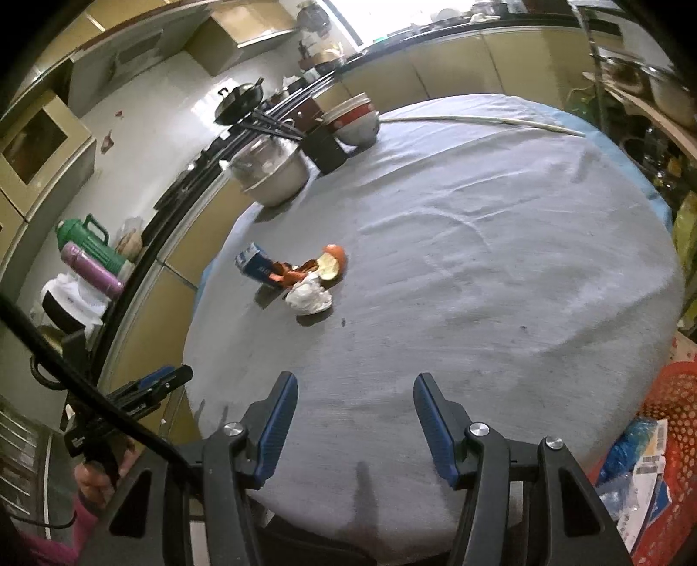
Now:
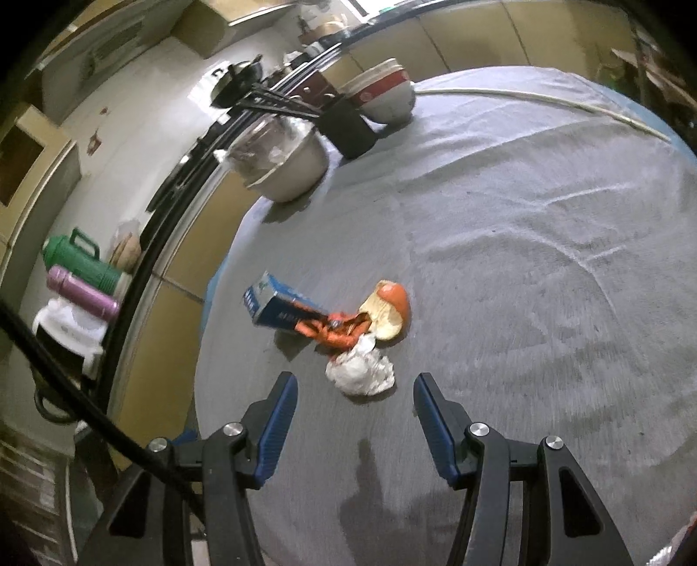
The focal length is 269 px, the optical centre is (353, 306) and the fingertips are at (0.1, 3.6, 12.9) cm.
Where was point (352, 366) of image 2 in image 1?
[302, 289]
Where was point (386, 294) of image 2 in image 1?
[329, 249]
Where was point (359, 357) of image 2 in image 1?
[307, 284]
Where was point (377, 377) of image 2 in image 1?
[319, 300]
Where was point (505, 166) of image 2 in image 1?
[429, 170]
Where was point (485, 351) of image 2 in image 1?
[391, 281]
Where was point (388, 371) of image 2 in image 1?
[327, 298]
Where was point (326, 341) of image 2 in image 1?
[287, 275]
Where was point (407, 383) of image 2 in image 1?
[340, 308]
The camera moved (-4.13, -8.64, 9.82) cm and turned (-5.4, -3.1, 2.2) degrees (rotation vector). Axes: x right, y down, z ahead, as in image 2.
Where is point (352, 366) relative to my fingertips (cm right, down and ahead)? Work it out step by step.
Same point in image 1: (302, 289)
Lens distortion: small
Without the rotation = (302, 289) rotated by (5.4, 3.1, -2.2) degrees = (315, 265)
Disparity in y = 265 - 366 = -101 px
Pixels from centre = 265 - 306 = -41 px
Depth = (focal length * move down - pixels from centre * move ahead) / disparity = (269 * (-8.64) - (-41) * 9.82) / (-101) = (-2324.16 - (-402.62)) / (-101) = -1921.54 / (-101) = 19.0 cm
Right of the camera = (x - centre x) * depth / focal length = (352 - 353) * 19.0 / 269 = -0.1 cm
Down from the camera = (y - centre y) * depth / focal length = (366 - 306) * 19.0 / 269 = 4.2 cm
Offset = (right, down, depth) - fingertips = (-0.1, 4.2, 19.0) - (0.1, 3.6, 12.9) = (-0.2, 0.6, 6.1) cm
Would closing now pinch that exact spot? no
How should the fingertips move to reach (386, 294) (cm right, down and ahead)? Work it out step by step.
Same point in image 1: (329, 249)
Lens distortion: small
Without the rotation = (329, 249) rotated by (5.4, 3.1, -2.2) degrees = (341, 223)
Disparity in y = 223 - 294 = -71 px
Pixels from centre = 223 - 306 = -83 px
Depth = (focal length * move down - pixels from centre * move ahead) / disparity = (269 * (-8.64) - (-83) * 9.82) / (-71) = (-2324.16 - (-815.06)) / (-71) = -1509.1 / (-71) = 21.3 cm
Right of the camera = (x - centre x) * depth / focal length = (386 - 353) * 21.3 / 269 = 2.6 cm
Down from the camera = (y - centre y) * depth / focal length = (294 - 306) * 21.3 / 269 = -1.0 cm
Offset = (right, down, depth) - fingertips = (2.6, -1.0, 21.3) - (0.1, 3.6, 12.9) = (2.5, -4.6, 8.4) cm
Would closing now pinch that exact spot? no
